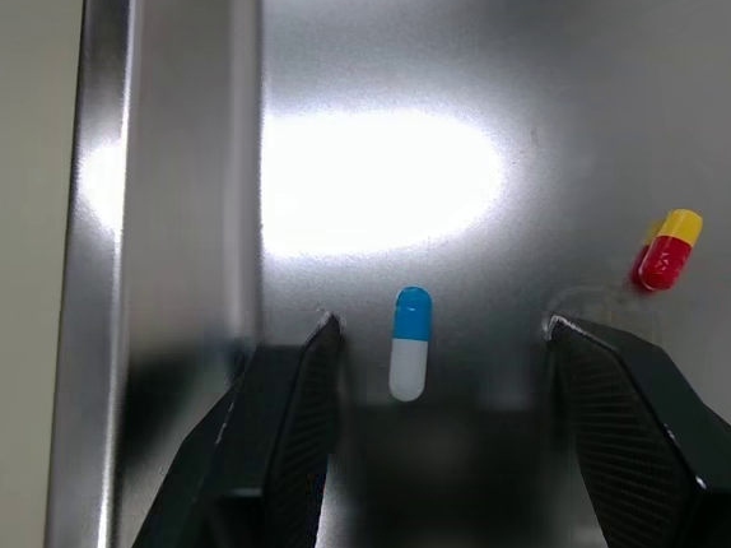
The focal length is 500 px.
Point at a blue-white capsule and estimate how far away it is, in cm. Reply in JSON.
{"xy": [414, 303], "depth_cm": 10.5}
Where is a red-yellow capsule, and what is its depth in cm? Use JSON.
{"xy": [664, 264], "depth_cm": 10.4}
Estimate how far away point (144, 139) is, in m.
0.092
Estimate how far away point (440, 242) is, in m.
0.110
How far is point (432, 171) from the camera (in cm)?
11.2
